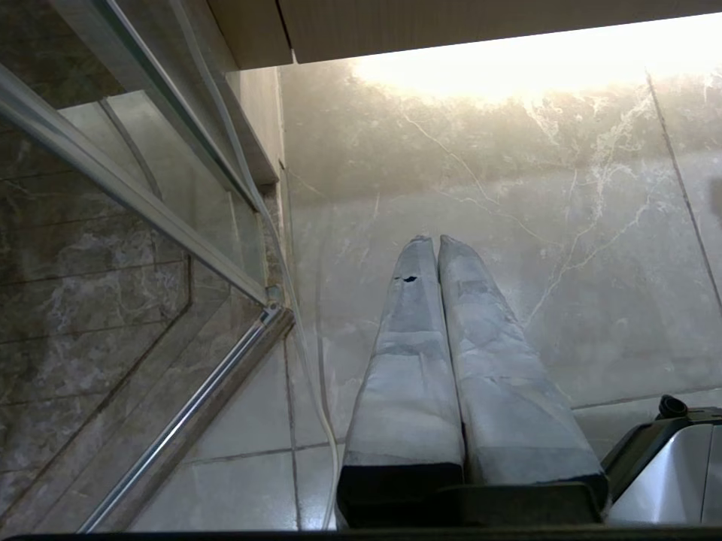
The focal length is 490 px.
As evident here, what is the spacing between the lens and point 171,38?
1.311 feet

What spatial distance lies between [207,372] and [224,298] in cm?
9.2

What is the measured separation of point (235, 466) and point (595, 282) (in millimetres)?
515

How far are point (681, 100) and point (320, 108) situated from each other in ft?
1.777

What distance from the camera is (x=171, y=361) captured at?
0.596 m

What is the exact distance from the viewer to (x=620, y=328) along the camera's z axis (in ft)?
2.025

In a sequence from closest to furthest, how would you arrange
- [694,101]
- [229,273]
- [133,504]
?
[229,273] → [133,504] → [694,101]

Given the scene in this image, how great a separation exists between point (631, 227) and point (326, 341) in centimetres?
44.7

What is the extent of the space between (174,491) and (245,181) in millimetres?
377

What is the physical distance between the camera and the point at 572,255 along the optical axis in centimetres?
65.0

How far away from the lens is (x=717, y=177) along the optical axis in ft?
2.187

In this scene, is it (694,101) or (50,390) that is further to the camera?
(694,101)

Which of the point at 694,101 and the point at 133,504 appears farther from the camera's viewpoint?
the point at 694,101

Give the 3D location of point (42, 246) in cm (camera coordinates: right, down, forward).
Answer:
(-41.5, -3.1, 65.8)

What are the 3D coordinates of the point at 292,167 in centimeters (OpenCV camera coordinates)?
(-9.9, -14.7, 71.1)

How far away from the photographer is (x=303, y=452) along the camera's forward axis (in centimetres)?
58.8

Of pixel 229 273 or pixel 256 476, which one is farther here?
pixel 256 476

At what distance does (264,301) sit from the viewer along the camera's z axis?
23.05 inches

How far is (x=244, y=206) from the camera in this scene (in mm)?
605

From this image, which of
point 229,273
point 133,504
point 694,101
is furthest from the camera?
point 694,101

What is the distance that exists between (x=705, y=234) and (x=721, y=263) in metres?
0.045

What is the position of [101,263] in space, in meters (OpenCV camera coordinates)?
(-0.336, -0.008, 0.648)

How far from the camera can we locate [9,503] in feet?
1.876
